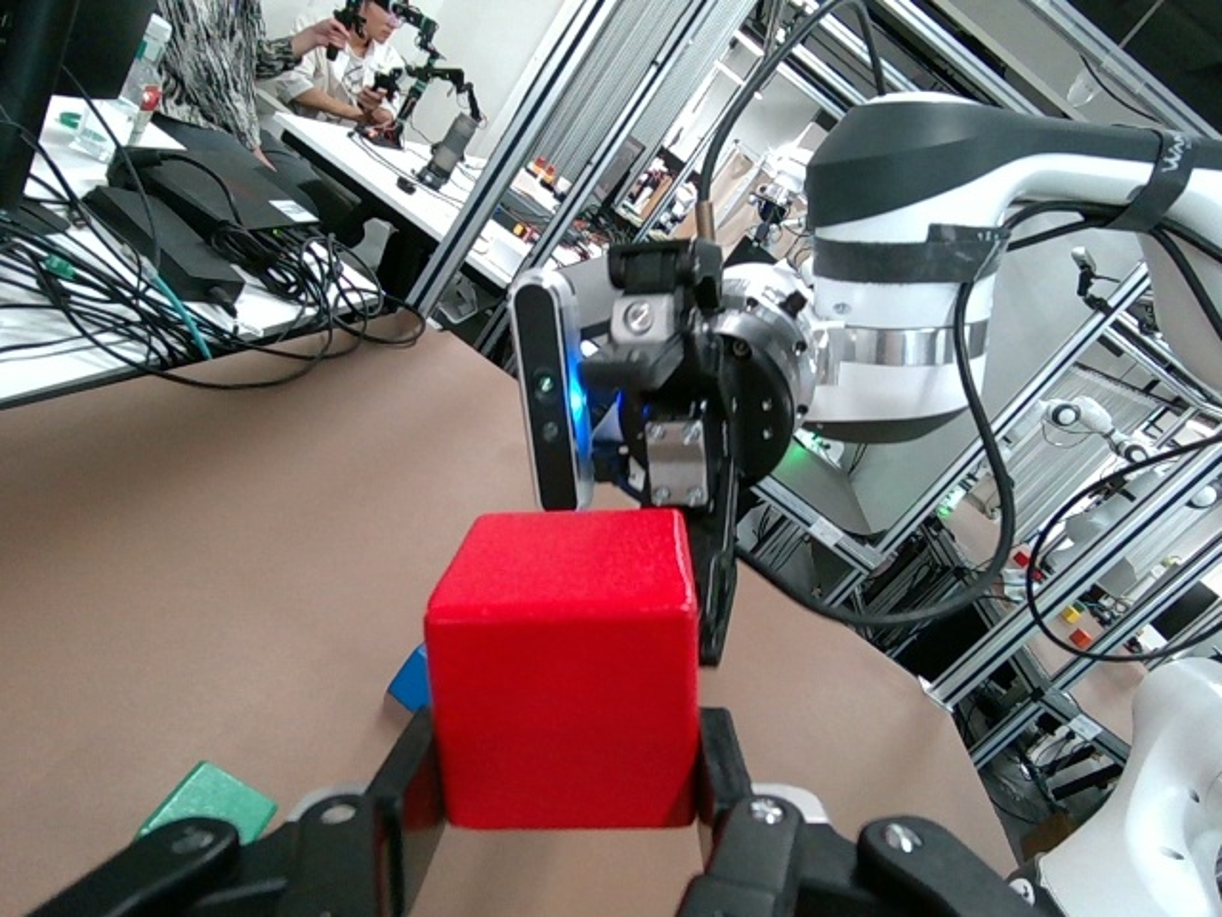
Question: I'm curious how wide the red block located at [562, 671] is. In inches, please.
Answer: 1.9

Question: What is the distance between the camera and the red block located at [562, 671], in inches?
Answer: 5.3

